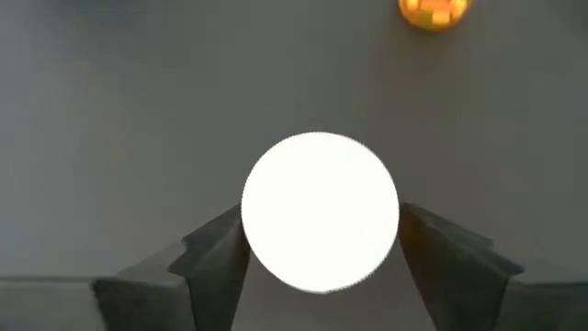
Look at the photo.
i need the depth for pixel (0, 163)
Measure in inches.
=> 7.1
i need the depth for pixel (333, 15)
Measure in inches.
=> 6.8
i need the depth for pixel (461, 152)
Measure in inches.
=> 5.8
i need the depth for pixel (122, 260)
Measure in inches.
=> 6.2
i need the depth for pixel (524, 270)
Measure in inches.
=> 2.3
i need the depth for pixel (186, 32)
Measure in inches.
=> 7.1
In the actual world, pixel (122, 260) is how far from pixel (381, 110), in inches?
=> 6.3
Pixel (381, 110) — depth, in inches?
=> 6.2
